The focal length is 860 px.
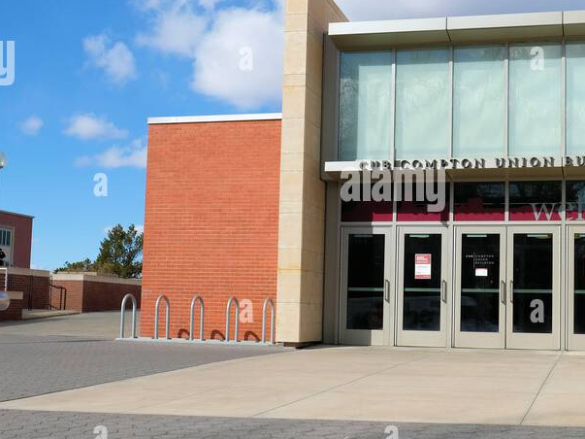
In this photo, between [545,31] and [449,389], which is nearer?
[449,389]

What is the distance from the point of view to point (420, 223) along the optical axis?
51.6 feet

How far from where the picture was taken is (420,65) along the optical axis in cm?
1593

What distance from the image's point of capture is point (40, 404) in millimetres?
8036

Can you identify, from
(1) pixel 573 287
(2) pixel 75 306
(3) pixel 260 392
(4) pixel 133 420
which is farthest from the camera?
(2) pixel 75 306

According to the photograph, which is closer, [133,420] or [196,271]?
[133,420]

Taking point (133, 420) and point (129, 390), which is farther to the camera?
point (129, 390)

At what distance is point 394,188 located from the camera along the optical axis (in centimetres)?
1591

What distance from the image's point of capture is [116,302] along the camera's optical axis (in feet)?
120

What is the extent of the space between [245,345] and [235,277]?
154 cm

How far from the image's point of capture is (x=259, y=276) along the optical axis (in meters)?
16.8

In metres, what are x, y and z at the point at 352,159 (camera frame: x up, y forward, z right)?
(1.14, 16.31, 1.15)

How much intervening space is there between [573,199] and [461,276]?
96.4 inches

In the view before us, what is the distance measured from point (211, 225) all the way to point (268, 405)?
31.5 feet

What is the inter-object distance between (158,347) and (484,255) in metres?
6.07

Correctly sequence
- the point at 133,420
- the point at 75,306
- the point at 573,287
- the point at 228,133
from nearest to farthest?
the point at 133,420 → the point at 573,287 → the point at 228,133 → the point at 75,306

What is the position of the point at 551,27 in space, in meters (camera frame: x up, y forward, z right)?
(3.38, 14.70, 4.54)

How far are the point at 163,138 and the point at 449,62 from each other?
5.98 m

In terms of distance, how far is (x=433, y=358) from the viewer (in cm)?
1301

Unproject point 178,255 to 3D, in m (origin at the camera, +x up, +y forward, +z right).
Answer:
(-0.73, 17.44, -2.23)

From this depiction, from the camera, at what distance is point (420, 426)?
6.58 meters

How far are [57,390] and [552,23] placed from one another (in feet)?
33.5

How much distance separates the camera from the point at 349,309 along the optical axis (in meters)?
16.2
